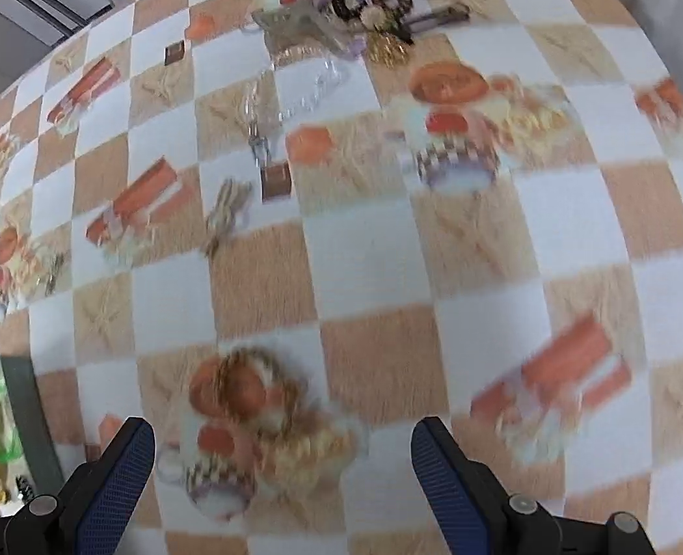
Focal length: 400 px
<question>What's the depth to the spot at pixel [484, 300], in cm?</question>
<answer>21.5 centimeters</answer>
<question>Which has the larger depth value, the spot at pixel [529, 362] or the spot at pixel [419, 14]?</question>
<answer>the spot at pixel [419, 14]</answer>
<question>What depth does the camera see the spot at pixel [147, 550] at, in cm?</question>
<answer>21.9 centimeters</answer>
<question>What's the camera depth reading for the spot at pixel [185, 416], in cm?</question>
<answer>23.4 centimeters</answer>
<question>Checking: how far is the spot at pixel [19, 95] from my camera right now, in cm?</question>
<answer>34.5 centimeters</answer>
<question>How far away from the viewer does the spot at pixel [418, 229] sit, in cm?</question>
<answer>23.0 centimeters</answer>
